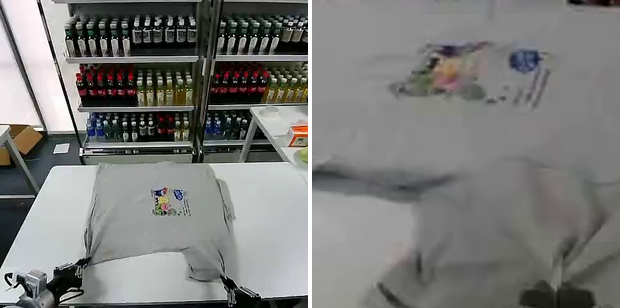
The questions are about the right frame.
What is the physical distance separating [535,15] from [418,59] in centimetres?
18.7

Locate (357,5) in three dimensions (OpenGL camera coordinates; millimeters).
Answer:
(-145, 202, -760)

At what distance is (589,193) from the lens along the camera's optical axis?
0.34m

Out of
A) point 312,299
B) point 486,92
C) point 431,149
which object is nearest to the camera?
point 312,299

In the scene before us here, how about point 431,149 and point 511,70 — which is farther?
point 511,70

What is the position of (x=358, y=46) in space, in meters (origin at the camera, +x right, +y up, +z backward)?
(-0.119, 0.121, -0.628)

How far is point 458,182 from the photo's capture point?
0.37m

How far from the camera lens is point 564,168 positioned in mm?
370

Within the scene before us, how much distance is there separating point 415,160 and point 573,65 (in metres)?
0.22

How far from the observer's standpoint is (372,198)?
1.212 ft

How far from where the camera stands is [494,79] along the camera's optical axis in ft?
1.69

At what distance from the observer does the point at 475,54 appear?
0.57 metres

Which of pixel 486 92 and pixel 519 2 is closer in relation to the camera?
pixel 486 92

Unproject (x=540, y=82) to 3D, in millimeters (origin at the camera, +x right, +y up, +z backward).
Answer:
(72, 68, -502)

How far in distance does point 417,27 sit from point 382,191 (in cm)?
34.2

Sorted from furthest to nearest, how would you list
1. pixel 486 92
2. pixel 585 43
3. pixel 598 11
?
pixel 598 11 > pixel 585 43 > pixel 486 92

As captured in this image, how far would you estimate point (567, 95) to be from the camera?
0.47 metres

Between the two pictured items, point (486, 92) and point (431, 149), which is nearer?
point (431, 149)

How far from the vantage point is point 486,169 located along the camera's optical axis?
372 mm

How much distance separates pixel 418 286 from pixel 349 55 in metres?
0.38

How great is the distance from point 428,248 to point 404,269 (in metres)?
0.02

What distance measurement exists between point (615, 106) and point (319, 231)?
261mm

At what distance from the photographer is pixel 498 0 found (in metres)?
0.73
